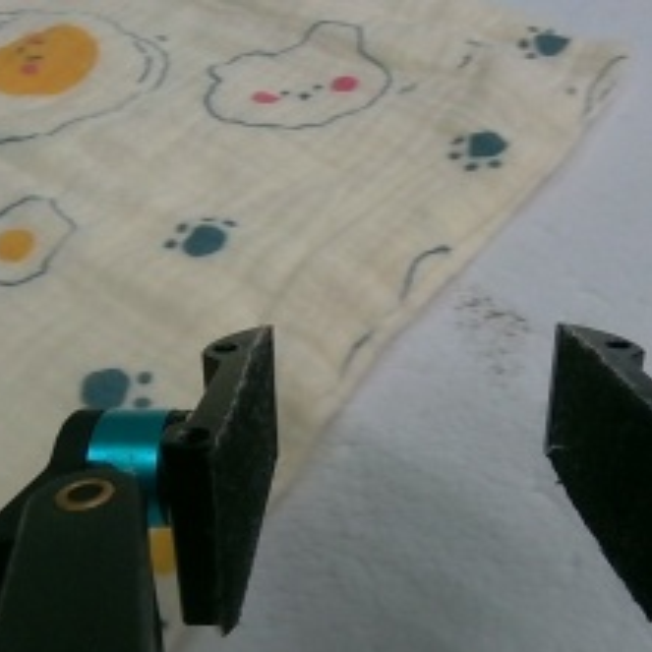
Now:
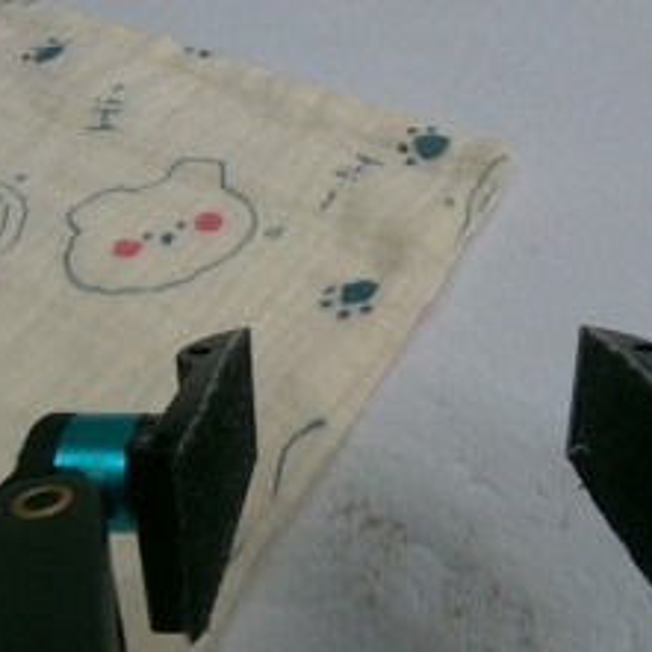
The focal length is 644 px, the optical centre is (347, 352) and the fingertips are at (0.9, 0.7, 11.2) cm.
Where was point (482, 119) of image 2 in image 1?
[598, 25]
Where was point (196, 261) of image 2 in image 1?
[332, 110]
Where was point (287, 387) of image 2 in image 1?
[420, 217]
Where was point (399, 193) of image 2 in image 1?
[523, 77]
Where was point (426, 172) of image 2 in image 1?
[545, 66]
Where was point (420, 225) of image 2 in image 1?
[546, 102]
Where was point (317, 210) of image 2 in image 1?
[452, 71]
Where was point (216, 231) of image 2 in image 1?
[352, 90]
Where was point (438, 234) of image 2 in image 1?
[562, 113]
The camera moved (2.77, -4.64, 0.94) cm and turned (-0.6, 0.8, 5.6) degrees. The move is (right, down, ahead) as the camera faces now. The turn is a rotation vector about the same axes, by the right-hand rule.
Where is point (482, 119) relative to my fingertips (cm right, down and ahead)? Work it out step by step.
Match in image 1: (598, 25)
Lens distortion: small
Corrected for the turn = (598, 25) rotated by (0.6, -0.8, -5.6) degrees = (556, -4)
Parallax in y = -4 - 119 = -123 px
Pixels from centre = -4 - 352 = -356 px
Depth = (focal length * move down - pixels from centre * move ahead) / parallax = (644 * (-4.64) - (-356) * 0.94) / (-123) = (-2988.16 - (-334.64)) / (-123) = -2653.52 / (-123) = 21.6 cm
Right of the camera = (x - centre x) * depth / focal length = (482 - 347) * 21.6 / 644 = 4.5 cm
Down from the camera = (y - centre y) * depth / focal length = (119 - 352) * 21.6 / 644 = -7.8 cm
From the fingertips = (right, down, depth) - fingertips = (4.5, -7.8, 21.6) - (0.9, 0.7, 11.2) = (3.6, -8.5, 10.4) cm
Would the fingertips close on that exact spot? no
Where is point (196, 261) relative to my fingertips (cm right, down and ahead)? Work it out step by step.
Match in image 1: (332, 110)
Lens distortion: small
Corrected for the turn = (332, 110) rotated by (0.6, -0.8, -5.6) degrees = (299, 105)
Parallax in y = 105 - 261 = -156 px
Pixels from centre = 105 - 352 = -247 px
Depth = (focal length * move down - pixels from centre * move ahead) / parallax = (644 * (-4.64) - (-247) * 0.94) / (-156) = (-2988.16 - (-232.18)) / (-156) = -2755.98 / (-156) = 17.7 cm
Right of the camera = (x - centre x) * depth / focal length = (196 - 347) * 17.7 / 644 = -4.2 cm
Down from the camera = (y - centre y) * depth / focal length = (261 - 352) * 17.7 / 644 = -2.5 cm
From the fingertips = (right, down, depth) - fingertips = (-4.2, -2.5, 17.7) - (0.9, 0.7, 11.2) = (-5.1, -3.2, 6.5) cm
Would the fingertips close on that exact spot? no
